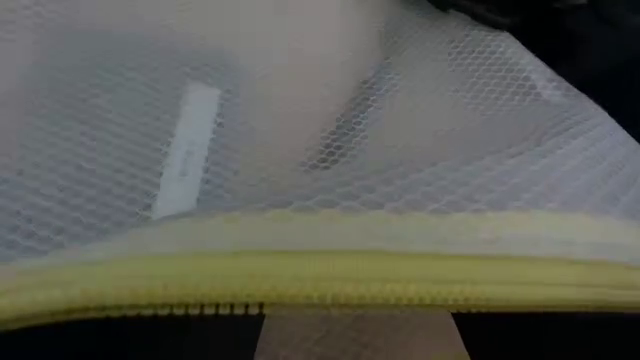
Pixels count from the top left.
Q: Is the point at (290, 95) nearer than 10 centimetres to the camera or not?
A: No.
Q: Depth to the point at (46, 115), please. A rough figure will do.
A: Around 11 centimetres.
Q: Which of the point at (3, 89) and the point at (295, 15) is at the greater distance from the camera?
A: The point at (295, 15).
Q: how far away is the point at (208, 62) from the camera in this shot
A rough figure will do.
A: Around 13 centimetres.
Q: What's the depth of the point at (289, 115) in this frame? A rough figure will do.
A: Around 13 centimetres.
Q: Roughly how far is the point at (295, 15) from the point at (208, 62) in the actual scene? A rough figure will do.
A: Around 5 centimetres.
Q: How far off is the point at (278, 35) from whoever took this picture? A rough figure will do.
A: Around 15 centimetres.
